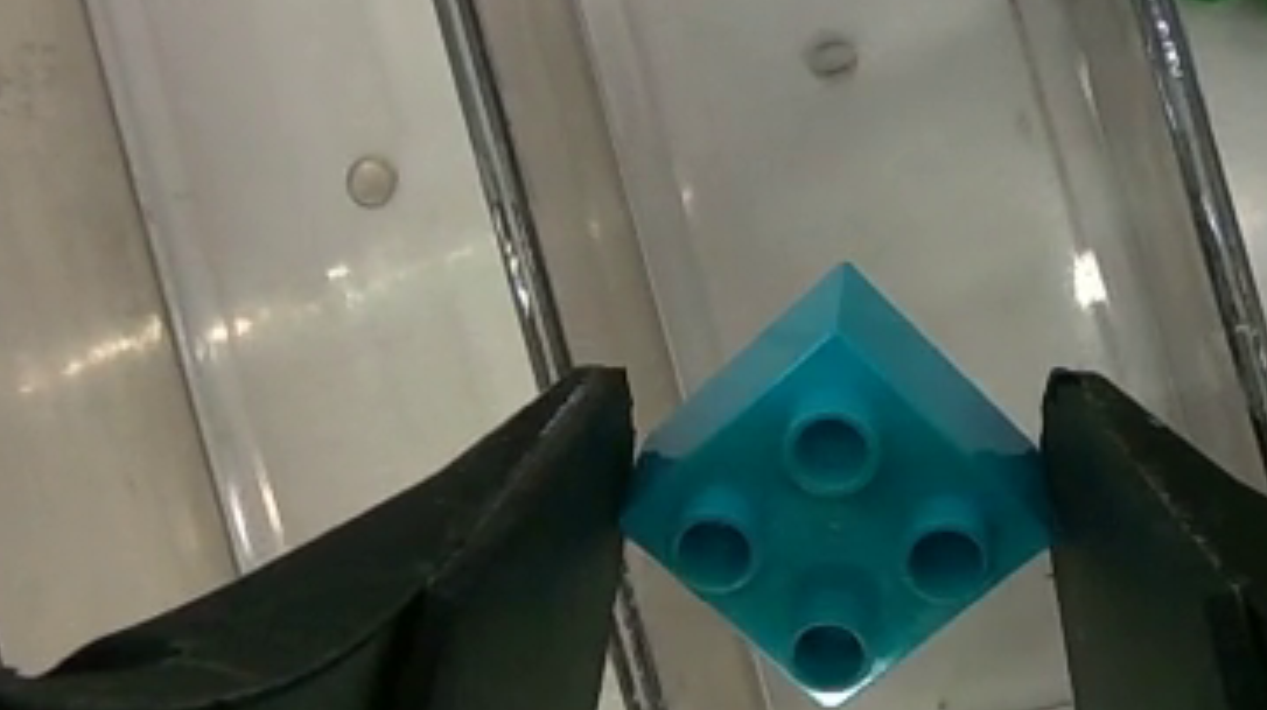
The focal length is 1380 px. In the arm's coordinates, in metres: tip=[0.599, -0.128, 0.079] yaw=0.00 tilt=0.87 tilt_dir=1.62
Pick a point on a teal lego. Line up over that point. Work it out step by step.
Teal lego: at (838, 508)
Where the gripper would land: (831, 397)
Offset right in the picture ~ 0.002 m
Offset up in the picture ~ -0.009 m
Picture right, in the arm's axes = (cos(yaw), sin(yaw)) = (cos(0.00), sin(0.00)) = (1.000, 0.000)
Picture up, in the arm's axes = (-sin(yaw), cos(yaw)) = (0.000, 1.000)
Move = offset right * picture right + offset up * picture up = 0.002 * (1.000, 0.000) + (-0.009) * (0.000, 1.000) = (0.002, -0.009) m
Goal = tip + move = (0.599, -0.128) + (0.002, -0.009) = (0.601, -0.137) m
Distance to move = sqrt(0.002**2 + (-0.009)**2) = 0.009 m
Lined up to begin with (within 0.02 m)? 0.009 < 0.02, so yes
